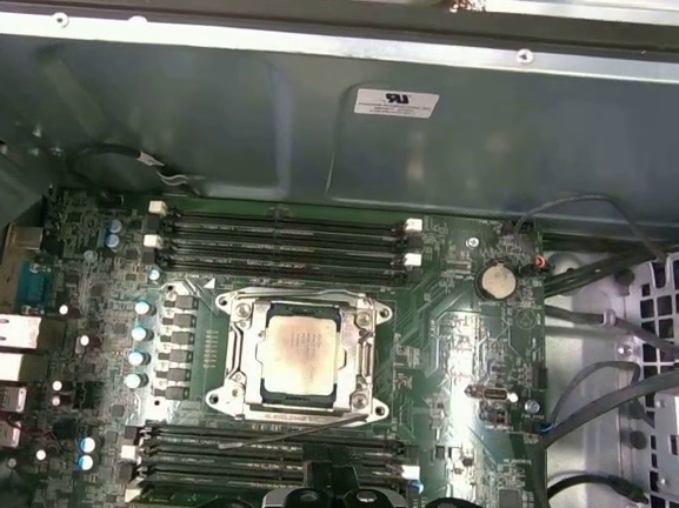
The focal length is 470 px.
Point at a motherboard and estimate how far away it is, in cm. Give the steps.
Pixel: (225, 326)
Opposite edges: (27, 378), (544, 363)
Span in the image = sqrt((544 - 27)^2 + (378 - 363)^2) = 517 px
Actual span: about 29.7 cm
Distance = focal length * actual span / span in the image = 470 * 29.7 / 517 = 27.0 cm
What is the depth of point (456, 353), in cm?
27.6
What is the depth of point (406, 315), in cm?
27.9
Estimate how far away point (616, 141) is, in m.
0.19
